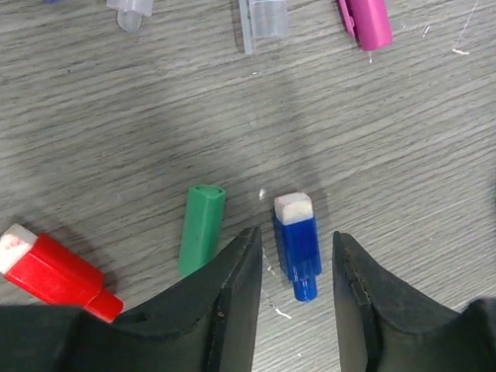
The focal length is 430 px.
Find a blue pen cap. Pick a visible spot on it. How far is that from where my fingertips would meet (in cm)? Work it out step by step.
Where the fingertips would meet: at (295, 239), depth ≈ 14.9 cm
Blue pen cap: at (297, 245), depth ≈ 15.0 cm
Ahead = object depth - fingertip depth = 15.0 - 14.9 = 0.1 cm
Right of the fingertips ≈ 0.1 cm
Down from the fingertips ≈ 0.2 cm
Distance = √(ahead² + right² + down²) = √(0.1² + 0.1² + 0.2²) = 0.2 cm
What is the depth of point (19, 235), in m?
0.119
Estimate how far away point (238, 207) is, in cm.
15.0
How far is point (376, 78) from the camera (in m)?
0.156
